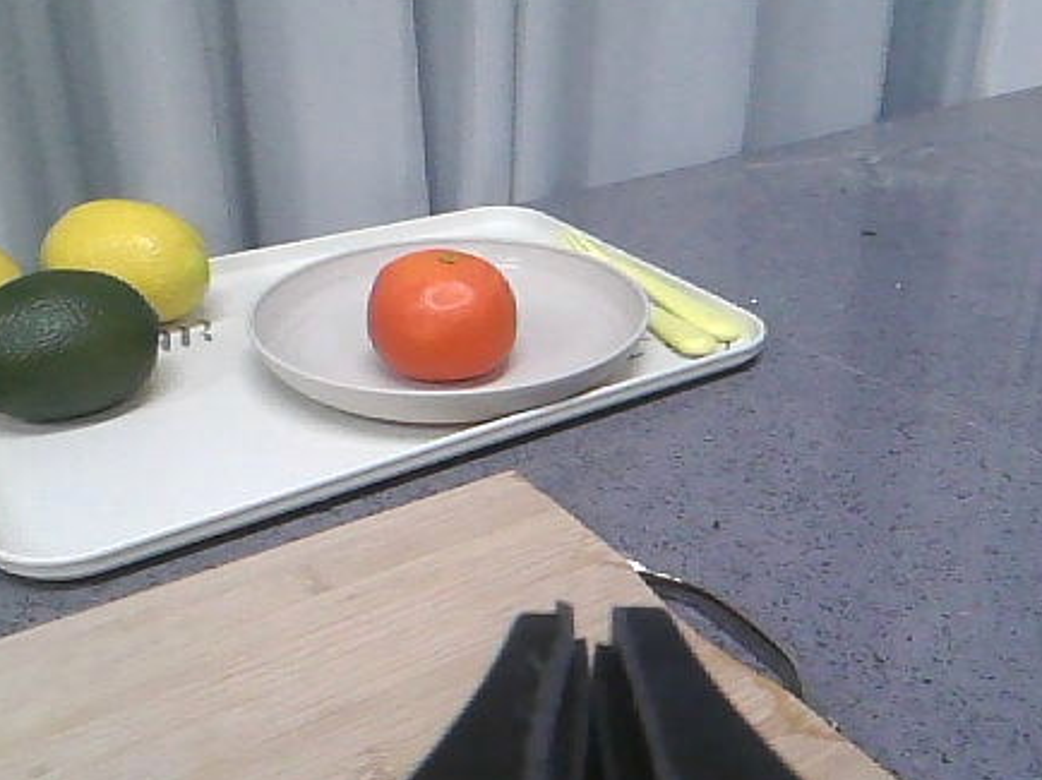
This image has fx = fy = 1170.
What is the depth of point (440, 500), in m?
0.456
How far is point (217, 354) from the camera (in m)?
0.599
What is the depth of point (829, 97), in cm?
103.3
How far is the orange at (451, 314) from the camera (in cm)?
53.7
